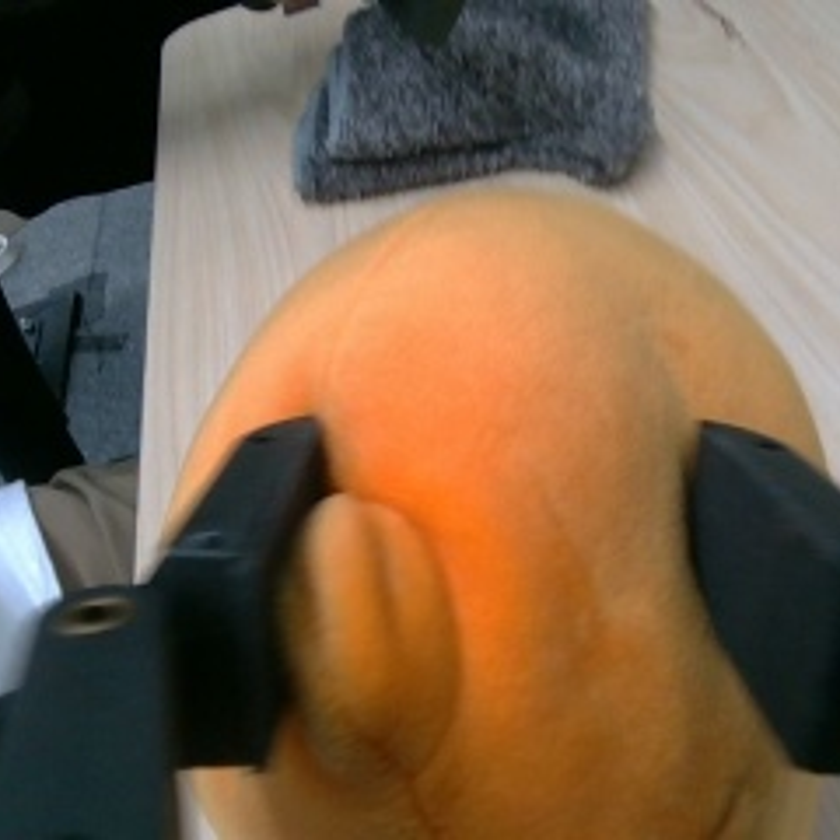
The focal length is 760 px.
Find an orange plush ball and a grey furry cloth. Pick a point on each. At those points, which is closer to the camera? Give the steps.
Orange plush ball: pixel (512, 491), depth ≈ 8.5 cm
Grey furry cloth: pixel (477, 85), depth ≈ 28.3 cm
Comparison: 8.5 < 28.3
Closer: orange plush ball
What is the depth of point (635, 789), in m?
0.080
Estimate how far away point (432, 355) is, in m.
0.093
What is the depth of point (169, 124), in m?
0.385
